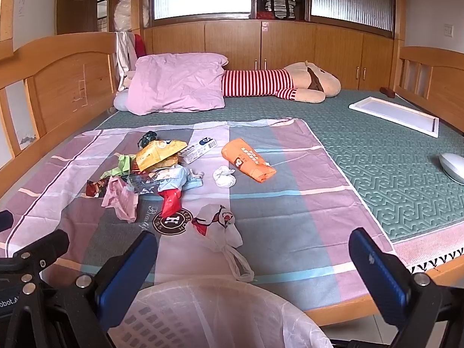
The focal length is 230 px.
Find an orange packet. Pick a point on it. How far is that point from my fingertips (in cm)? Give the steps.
Where the fingertips would meet: at (256, 229), depth ≈ 12.9 cm
Orange packet: at (247, 160), depth ≈ 57.2 cm
Ahead = object depth - fingertip depth = 57.2 - 12.9 = 44.3 cm
Right of the fingertips ≈ -1.8 cm
Down from the fingertips ≈ -4.9 cm
Distance = sqrt(ahead^2 + right^2 + down^2) = sqrt(44.3^2 + (-1.8)^2 + (-4.9)^2) = 44.6 cm
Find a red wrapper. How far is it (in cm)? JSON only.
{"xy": [170, 201], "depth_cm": 44.4}
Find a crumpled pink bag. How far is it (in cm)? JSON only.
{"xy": [122, 198], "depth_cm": 42.0}
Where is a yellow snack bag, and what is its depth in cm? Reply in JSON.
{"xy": [159, 152], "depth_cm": 46.6}
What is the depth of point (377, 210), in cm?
45.6
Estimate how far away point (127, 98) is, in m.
1.011
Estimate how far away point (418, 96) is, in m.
1.289
